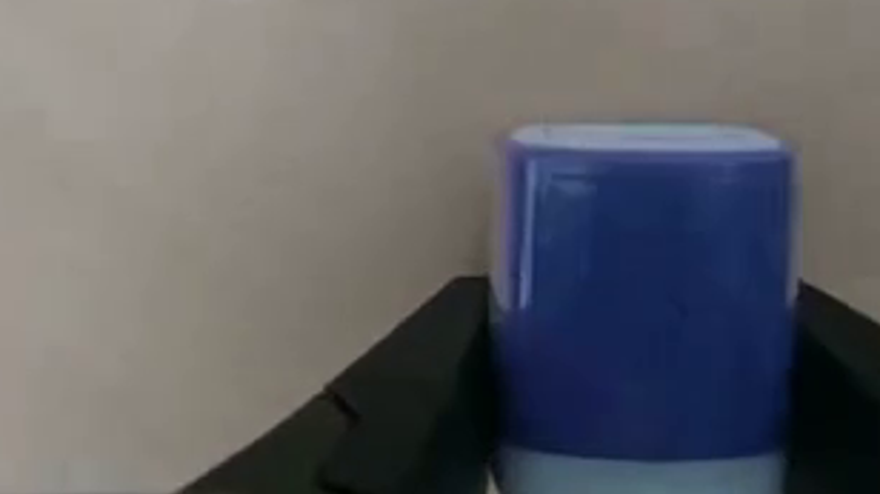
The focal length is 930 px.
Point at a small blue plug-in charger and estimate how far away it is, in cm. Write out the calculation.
Location: (647, 318)
Edges: (495, 359), (792, 359)
Size in the image = 792 − 495 = 297 px
Real size ≈ 2.8 cm
Depth = focal length × real size ÷ size in the image = 930 × 2.8 ÷ 297 = 8.8 cm
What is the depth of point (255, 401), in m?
0.120
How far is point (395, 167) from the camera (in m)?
0.118
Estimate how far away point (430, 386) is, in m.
0.076
